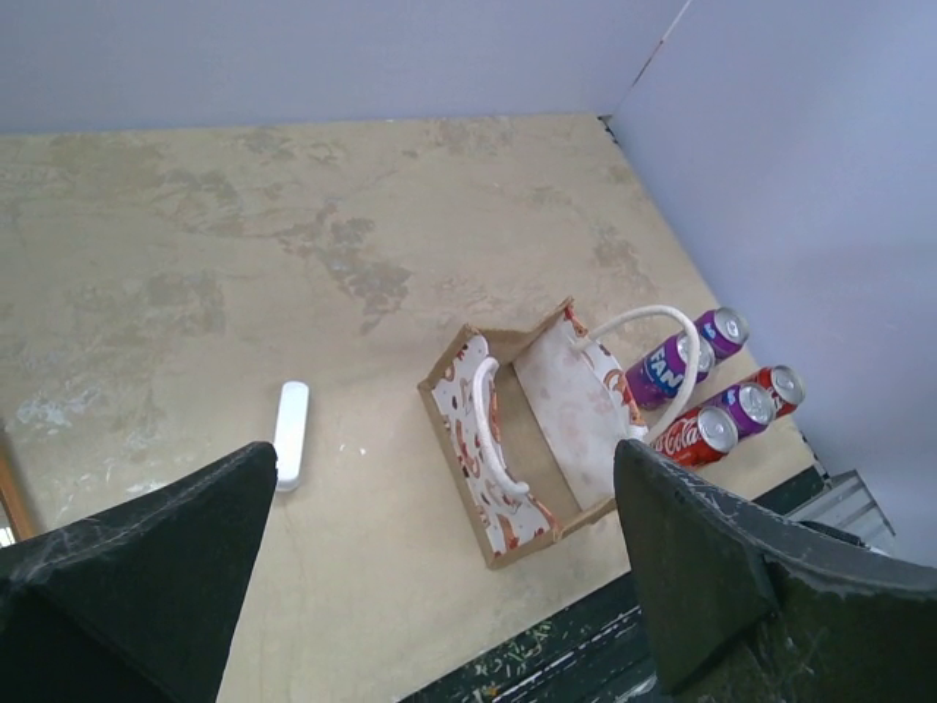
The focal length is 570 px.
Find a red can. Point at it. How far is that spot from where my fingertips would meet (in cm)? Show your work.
Where the fingertips would meet: pixel (444, 452), depth ~ 14.8 cm
Red can: pixel (782, 381), depth ~ 70.9 cm
Forward = object depth - fingertip depth = 70.9 - 14.8 = 56.1 cm
Right of the fingertips ~ 39.3 cm
Down from the fingertips ~ 0.6 cm
Distance = sqrt(forward**2 + right**2 + down**2) = sqrt(56.1**2 + 39.3**2 + 0.6**2) = 68.5 cm
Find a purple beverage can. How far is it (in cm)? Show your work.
Location: (747, 402)
Edge pixels: (726, 388), (764, 426)
Size in pixels = sqrt((764 - 726)**2 + (426 - 388)**2) = 54 px
True size ~ 6.1 cm
Depth = focal length * true size / size in pixels = 570 * 6.1 / 54 = 64.4 cm
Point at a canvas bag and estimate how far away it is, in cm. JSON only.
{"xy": [538, 403], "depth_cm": 68.2}
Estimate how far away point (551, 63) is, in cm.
89.7
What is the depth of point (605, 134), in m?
1.021
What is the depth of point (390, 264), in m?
0.727
